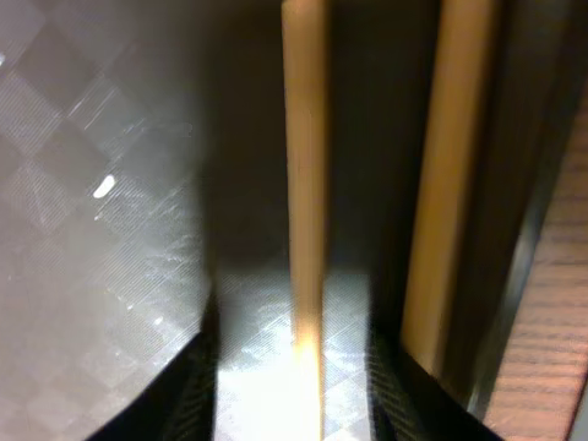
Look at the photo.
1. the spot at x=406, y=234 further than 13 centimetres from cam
no
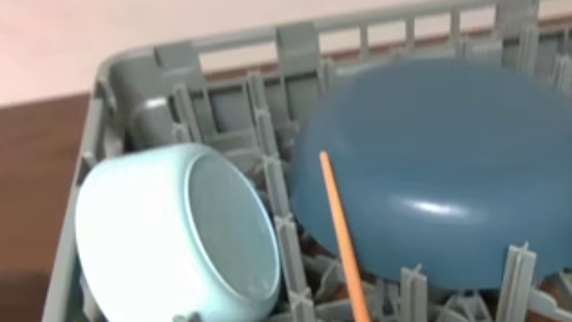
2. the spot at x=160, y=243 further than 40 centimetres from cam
no
